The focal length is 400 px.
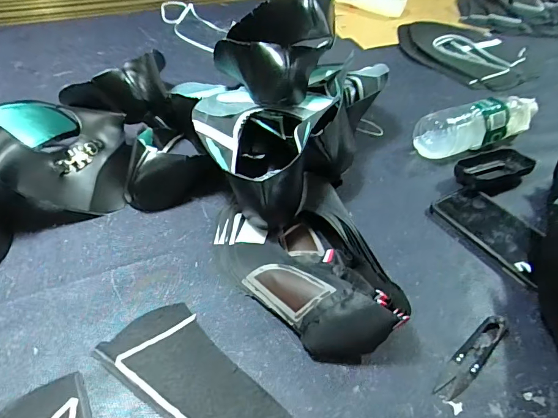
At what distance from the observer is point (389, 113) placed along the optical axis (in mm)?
682

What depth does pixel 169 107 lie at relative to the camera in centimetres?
55.6

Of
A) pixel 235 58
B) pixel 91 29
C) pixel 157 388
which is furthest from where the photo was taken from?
pixel 91 29

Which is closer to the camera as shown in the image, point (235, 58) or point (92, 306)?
point (92, 306)

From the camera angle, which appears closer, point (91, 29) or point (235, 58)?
point (235, 58)

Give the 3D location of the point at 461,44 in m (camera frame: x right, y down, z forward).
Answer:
(0.414, -0.374, 0.899)

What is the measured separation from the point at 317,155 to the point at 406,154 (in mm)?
194

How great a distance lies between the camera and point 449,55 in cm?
86.4

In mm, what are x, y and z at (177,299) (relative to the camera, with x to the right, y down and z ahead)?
(-98, 87, 384)

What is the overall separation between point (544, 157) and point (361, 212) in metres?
0.310

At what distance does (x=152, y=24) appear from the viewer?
873 millimetres

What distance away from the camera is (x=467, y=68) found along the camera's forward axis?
0.825 metres

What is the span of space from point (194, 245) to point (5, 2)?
1.930 meters

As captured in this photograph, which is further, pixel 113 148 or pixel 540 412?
pixel 113 148

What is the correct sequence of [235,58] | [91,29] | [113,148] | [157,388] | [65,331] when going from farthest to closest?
[91,29] → [235,58] → [113,148] → [65,331] → [157,388]

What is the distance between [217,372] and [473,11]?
1.085 metres

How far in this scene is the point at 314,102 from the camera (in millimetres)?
525

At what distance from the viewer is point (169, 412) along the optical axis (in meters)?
0.307

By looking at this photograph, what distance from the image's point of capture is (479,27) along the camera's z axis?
3.229 feet

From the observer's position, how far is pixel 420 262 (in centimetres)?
43.4

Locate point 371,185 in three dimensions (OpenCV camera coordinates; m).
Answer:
(0.125, -0.032, 0.537)

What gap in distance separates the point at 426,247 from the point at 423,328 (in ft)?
0.353

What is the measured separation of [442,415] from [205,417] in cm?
18.8
